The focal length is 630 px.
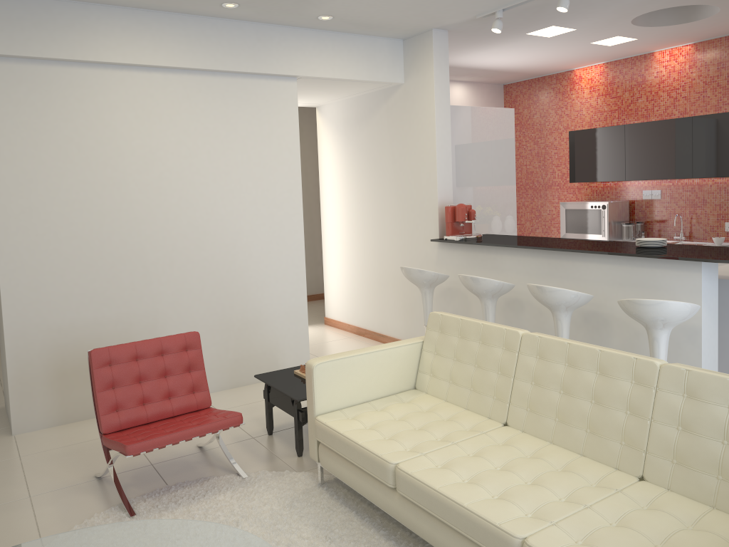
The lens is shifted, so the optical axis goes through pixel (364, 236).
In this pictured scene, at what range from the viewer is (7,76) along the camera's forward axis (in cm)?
455

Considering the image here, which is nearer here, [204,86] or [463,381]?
[463,381]

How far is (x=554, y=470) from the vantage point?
9.19 ft

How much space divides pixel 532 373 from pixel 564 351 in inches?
8.9

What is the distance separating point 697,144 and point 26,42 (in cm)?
635

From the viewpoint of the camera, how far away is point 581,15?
5666 mm

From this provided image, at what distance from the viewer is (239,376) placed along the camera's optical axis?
561 cm

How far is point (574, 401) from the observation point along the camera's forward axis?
118 inches

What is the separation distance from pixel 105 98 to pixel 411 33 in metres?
2.88

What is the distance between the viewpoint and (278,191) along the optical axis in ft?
18.8

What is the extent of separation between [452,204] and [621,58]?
3.52 meters

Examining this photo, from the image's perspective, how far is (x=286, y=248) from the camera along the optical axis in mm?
5814

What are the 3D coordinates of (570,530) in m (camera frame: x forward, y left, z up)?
(2.32, -0.76, -1.08)

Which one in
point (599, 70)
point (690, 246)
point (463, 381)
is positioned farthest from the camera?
point (599, 70)

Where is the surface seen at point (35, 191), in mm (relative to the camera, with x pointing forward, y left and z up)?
(4677, 2438, 329)

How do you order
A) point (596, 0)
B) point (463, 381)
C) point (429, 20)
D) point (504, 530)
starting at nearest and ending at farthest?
point (504, 530) → point (463, 381) → point (596, 0) → point (429, 20)

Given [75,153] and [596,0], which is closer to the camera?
[75,153]

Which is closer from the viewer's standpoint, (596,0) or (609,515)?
(609,515)

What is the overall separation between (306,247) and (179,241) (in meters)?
4.57

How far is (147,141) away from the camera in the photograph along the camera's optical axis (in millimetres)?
5096

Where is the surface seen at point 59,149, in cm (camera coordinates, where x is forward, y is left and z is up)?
(475, 230, 65)

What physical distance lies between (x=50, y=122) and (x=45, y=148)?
0.20 meters

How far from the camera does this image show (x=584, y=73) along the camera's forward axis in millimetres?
8214
